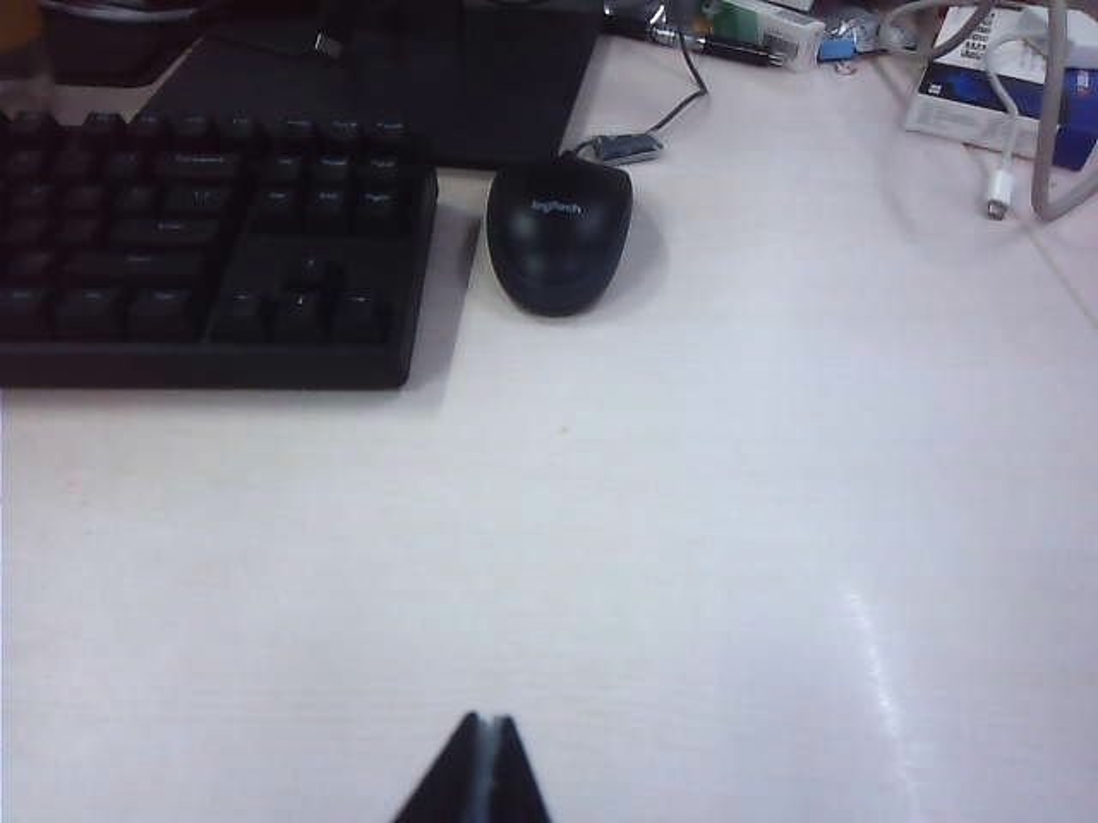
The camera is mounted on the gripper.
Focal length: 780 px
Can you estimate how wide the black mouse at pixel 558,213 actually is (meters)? Approximately 0.058 meters
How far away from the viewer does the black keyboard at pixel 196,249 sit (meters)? Approximately 0.285 meters
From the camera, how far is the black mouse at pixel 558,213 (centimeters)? Approximately 31.5 centimeters
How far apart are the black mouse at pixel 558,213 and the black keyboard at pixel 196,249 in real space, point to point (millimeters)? Approximately 137 millimeters
